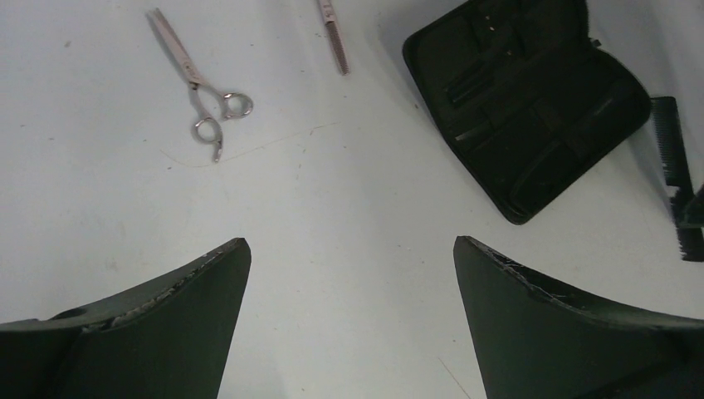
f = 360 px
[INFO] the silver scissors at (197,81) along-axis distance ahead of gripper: 223 mm
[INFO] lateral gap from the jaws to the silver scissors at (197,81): 148 mm to the left
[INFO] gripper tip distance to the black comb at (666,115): 446 mm
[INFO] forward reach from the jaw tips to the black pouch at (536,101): 238 mm
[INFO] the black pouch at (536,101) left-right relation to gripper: Right
